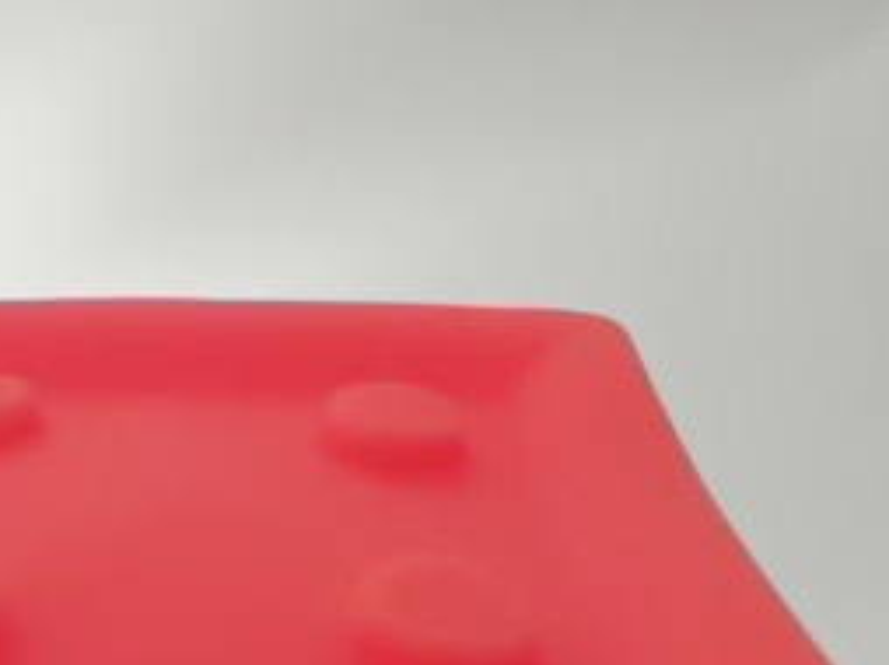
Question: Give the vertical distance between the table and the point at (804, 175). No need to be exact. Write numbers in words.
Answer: Zero millimetres

